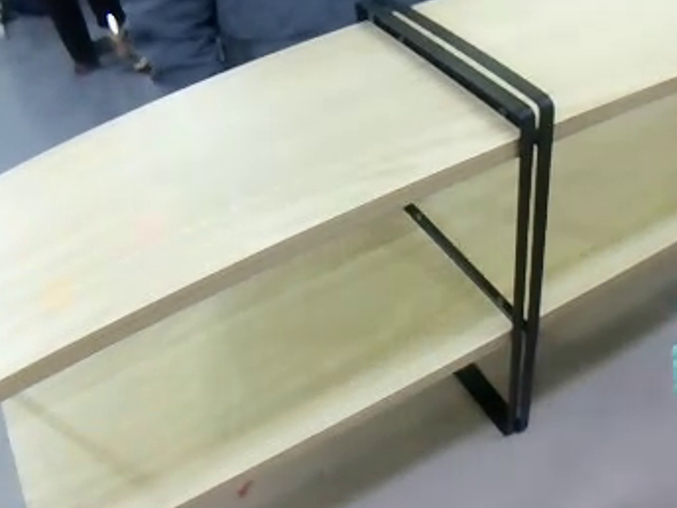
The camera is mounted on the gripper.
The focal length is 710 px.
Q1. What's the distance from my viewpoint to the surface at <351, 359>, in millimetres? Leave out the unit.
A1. 545

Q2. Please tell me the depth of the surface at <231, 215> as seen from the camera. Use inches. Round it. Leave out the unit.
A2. 16

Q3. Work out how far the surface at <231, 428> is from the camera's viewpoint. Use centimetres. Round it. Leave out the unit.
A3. 52

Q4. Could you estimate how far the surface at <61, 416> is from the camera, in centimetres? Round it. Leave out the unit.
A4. 55

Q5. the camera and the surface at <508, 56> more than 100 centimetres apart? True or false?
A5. false

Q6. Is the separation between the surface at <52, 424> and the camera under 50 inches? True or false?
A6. true

